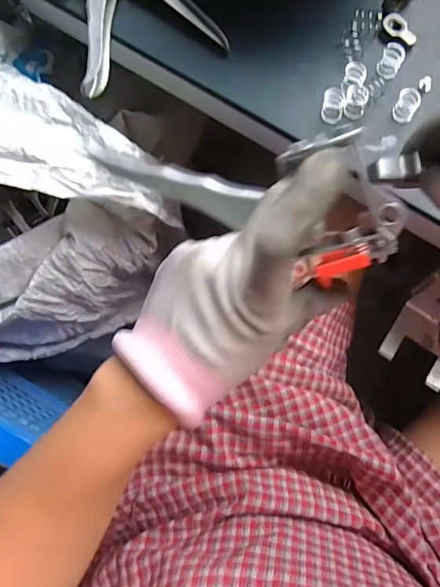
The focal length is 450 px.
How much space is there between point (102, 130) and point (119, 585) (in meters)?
0.352

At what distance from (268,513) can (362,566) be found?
0.075 meters

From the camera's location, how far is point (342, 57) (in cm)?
33.5

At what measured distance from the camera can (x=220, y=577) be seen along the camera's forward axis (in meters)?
0.304

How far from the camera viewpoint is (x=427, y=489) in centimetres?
38.2

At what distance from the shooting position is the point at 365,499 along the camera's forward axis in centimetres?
36.8

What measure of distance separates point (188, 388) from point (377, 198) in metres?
0.133

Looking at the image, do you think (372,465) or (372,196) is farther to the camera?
(372,465)

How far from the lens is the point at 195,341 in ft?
0.718

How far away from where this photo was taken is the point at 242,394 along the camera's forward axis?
1.226ft

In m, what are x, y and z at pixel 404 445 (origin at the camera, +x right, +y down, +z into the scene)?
(0.175, 0.143, 0.422)

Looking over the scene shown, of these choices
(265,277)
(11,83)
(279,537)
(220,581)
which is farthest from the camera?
(11,83)

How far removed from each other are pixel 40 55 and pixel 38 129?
11.3 centimetres

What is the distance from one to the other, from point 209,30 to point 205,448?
33.0 cm

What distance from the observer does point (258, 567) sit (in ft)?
1.011

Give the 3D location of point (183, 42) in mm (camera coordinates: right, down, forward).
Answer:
(-28, -200, 349)

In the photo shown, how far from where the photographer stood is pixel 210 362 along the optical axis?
220 millimetres

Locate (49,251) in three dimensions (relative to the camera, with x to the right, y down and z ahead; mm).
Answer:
(-159, -41, 440)

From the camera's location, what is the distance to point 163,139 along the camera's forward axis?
0.460 meters

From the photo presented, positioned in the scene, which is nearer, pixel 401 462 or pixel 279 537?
pixel 279 537

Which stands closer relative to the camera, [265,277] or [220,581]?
[265,277]

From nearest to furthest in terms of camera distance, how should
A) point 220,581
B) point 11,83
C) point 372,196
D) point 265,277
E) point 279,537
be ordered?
point 265,277 < point 372,196 < point 220,581 < point 279,537 < point 11,83
